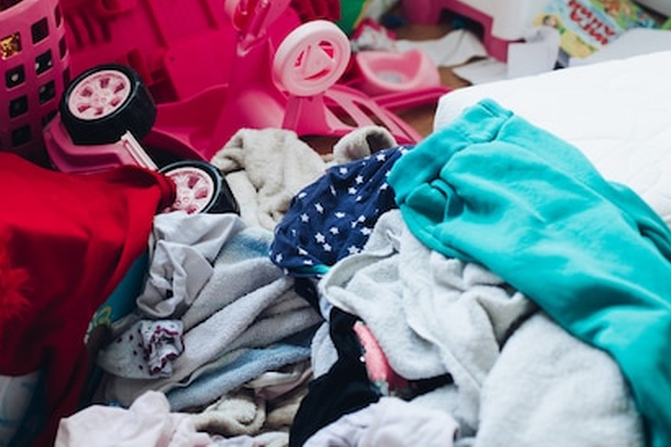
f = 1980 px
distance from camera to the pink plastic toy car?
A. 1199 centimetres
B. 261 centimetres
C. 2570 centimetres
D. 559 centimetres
B. 261 centimetres

